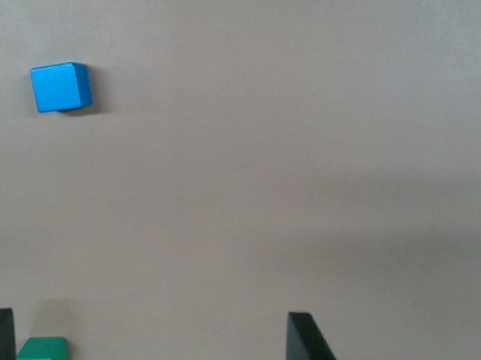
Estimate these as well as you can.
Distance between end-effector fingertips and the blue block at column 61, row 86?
381 mm
